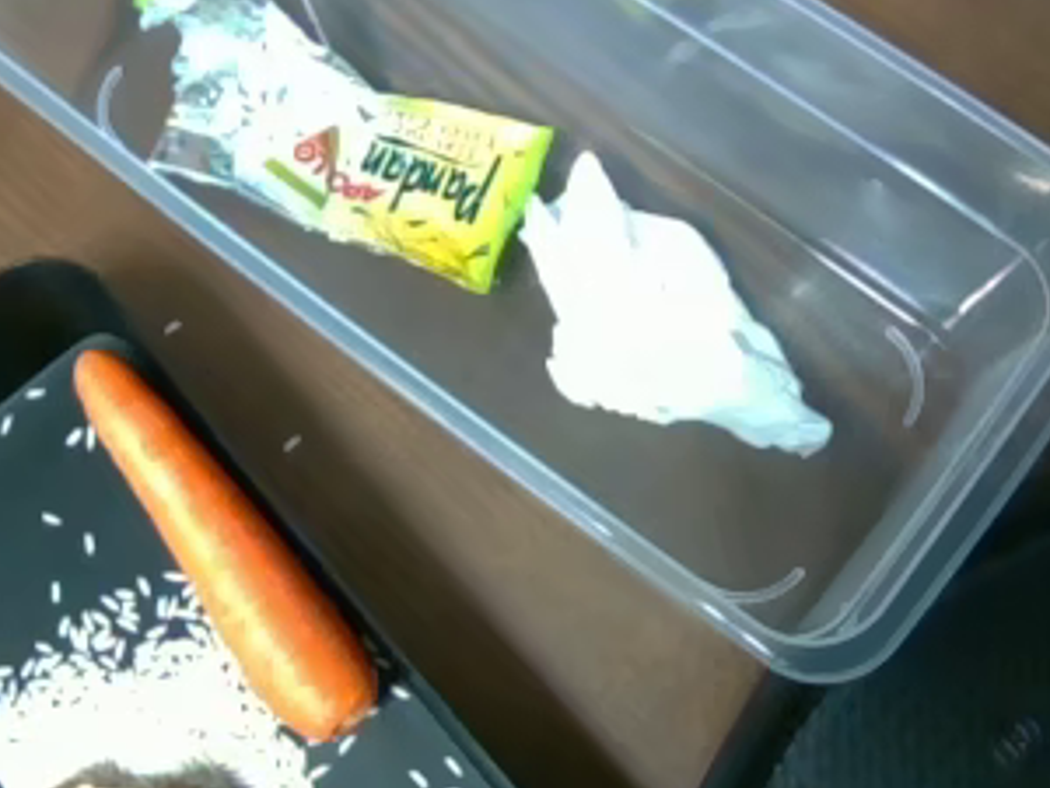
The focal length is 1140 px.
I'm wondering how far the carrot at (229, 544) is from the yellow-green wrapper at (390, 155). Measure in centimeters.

The distance is about 12.7 cm.

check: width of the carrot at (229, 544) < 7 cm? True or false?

true

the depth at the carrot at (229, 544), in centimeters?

31.8 cm.

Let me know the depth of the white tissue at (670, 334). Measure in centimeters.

It's 31.6 cm away.

